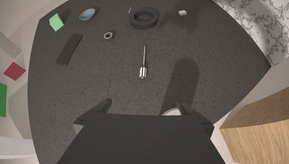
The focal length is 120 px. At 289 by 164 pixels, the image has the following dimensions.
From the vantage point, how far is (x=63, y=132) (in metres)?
0.296

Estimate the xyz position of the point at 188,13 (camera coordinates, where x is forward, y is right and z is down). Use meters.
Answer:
(0.449, 0.194, -0.302)

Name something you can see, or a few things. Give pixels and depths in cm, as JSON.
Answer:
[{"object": "screwdriver", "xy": [143, 68], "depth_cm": 34.0}, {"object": "block", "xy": [182, 12], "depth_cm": 43.4}, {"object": "bowl", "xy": [87, 14], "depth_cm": 48.4}, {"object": "phone", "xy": [68, 50], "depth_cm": 40.1}, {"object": "nut", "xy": [108, 35], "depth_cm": 41.0}]

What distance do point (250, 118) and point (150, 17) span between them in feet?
3.557

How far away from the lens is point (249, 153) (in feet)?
2.097

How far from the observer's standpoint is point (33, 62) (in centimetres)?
41.3

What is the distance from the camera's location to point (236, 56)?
1.178 ft

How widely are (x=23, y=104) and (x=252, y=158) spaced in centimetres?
316.7

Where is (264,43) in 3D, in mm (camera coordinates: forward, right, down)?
(335, 549, -177)

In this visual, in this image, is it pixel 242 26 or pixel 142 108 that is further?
pixel 242 26

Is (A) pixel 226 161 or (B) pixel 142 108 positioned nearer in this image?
(B) pixel 142 108

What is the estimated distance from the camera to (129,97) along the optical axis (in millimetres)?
328

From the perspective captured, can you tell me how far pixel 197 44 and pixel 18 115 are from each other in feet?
8.894

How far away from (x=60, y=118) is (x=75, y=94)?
0.100 m

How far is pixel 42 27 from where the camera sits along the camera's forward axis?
519 mm

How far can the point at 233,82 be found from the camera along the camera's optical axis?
32.4 centimetres

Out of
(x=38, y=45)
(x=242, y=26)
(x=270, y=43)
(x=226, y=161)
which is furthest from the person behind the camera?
(x=226, y=161)

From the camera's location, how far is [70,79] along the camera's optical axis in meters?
0.361
